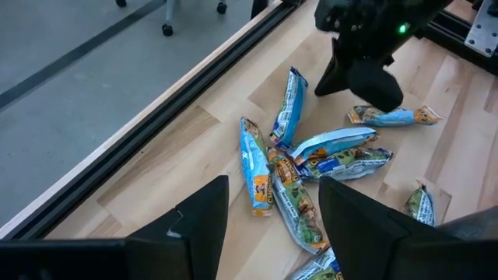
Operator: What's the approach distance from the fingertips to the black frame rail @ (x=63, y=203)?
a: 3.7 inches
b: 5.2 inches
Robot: b
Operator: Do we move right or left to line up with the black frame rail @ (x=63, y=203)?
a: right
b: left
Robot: b
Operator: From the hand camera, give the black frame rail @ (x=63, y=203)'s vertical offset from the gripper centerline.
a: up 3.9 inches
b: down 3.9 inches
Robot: b
